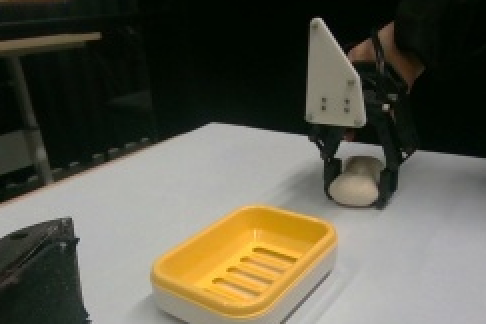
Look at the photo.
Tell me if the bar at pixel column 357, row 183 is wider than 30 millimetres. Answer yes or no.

yes

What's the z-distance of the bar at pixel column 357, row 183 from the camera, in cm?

~43.5 centimetres

